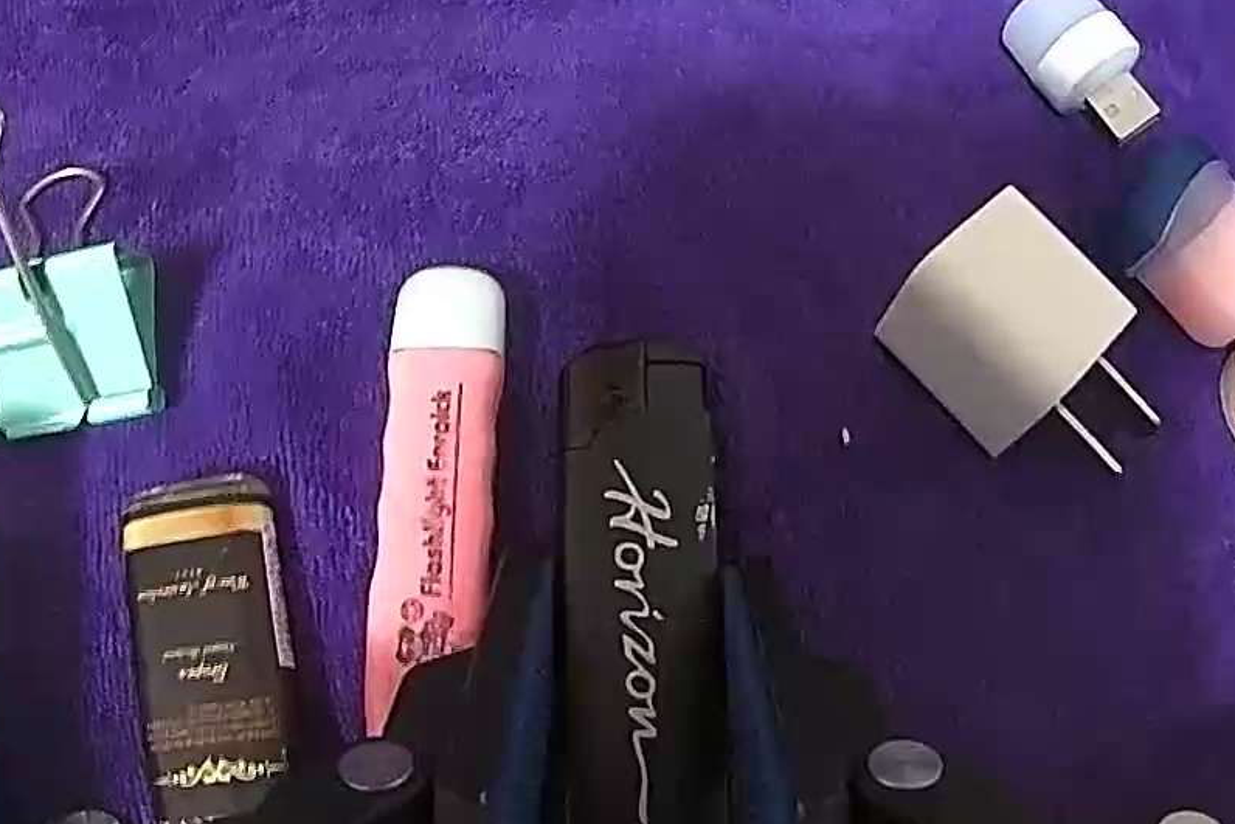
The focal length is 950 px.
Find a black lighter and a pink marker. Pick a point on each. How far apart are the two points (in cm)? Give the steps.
Black lighter: at (644, 630), depth ≈ 11.5 cm
Pink marker: at (432, 492), depth ≈ 12.1 cm
Gap in the image plane ≈ 3.2 cm
Depth gap = 12.1 − 11.5 = 0.6 cm
Straight-line distance = √(gap in the image plane² + depth gap²) = √(3.2² + 0.6²) = 3.3 cm
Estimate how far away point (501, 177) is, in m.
0.160
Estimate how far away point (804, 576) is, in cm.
13.3
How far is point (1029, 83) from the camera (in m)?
0.185
